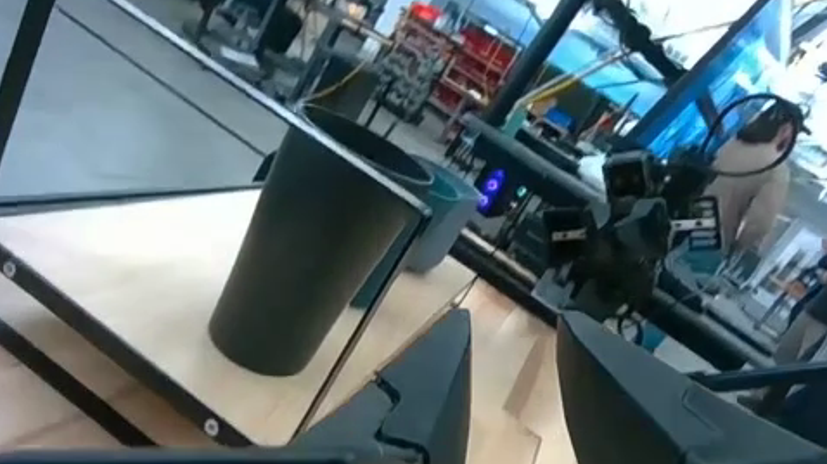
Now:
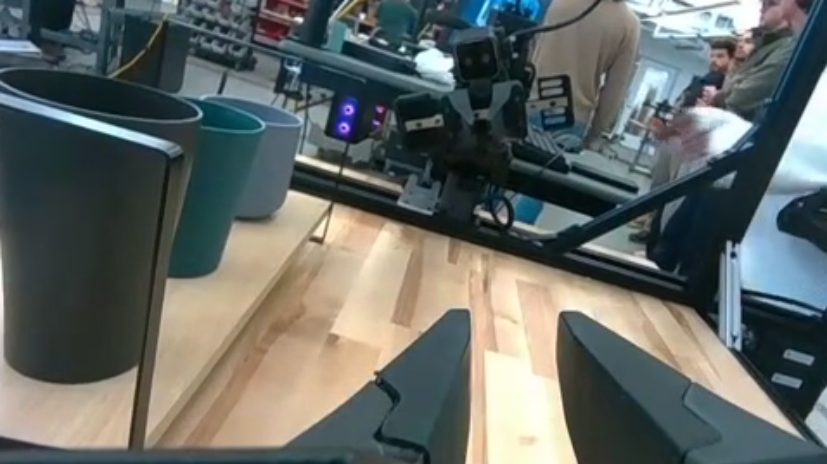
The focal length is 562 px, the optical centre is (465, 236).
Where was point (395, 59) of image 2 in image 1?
[561, 157]
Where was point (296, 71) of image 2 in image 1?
[469, 143]
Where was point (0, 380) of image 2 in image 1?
[200, 348]
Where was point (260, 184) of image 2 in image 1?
[429, 241]
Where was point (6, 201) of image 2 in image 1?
[265, 207]
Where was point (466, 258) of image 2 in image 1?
hidden
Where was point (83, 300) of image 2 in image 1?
[288, 305]
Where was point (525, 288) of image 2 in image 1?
hidden
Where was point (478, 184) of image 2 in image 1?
[615, 299]
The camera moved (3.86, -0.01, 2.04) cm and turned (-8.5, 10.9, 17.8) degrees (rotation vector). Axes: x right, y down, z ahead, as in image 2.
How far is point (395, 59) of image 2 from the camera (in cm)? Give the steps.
In image 1: (561, 157)
Lens distortion: small
With the camera's turn undone = (561, 157) rotated by (8.5, -10.9, -17.8) degrees = (414, 62)
Shift in x = 414 - 395 = 19 px
Pixels from centre = 414 - 465 = -51 px
Depth = (focal length · move right - pixels from centre · move ahead) / shift = (562 · 3.86 - (-51) · 2.04) / 19 = (2169.32 - (-104.04)) / 19 = 2273.36 / 19 = 119.7 cm
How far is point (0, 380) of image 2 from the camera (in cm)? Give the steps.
In image 1: (200, 348)
Lens distortion: small
With the camera's turn undone = (200, 348) rotated by (8.5, -10.9, -17.8) degrees = (107, 370)
Shift in x = 107 - 0 = 107 px
Pixels from centre = 107 - 465 = -358 px
Depth = (focal length · move right - pixels from centre · move ahead) / shift = (562 · 3.86 - (-358) · 2.04) / 107 = (2169.32 - (-730.32)) / 107 = 2899.64 / 107 = 27.1 cm
